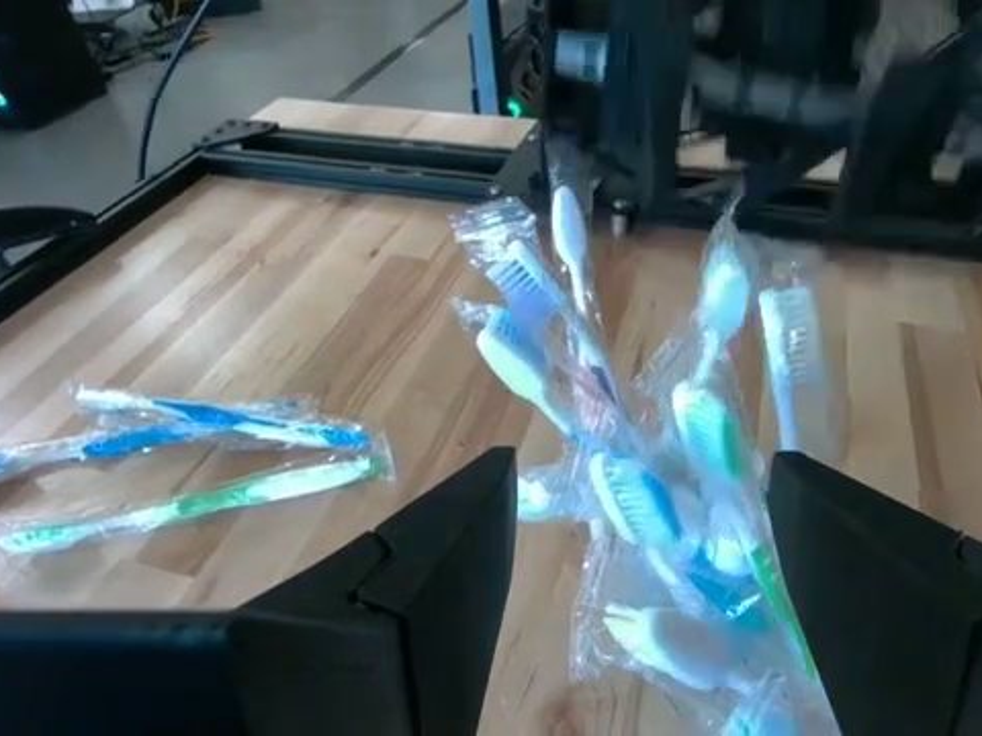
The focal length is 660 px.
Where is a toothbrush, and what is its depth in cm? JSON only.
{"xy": [287, 483], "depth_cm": 36.5}
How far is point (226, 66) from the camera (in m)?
3.15
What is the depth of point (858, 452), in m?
0.38
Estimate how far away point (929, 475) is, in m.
0.36
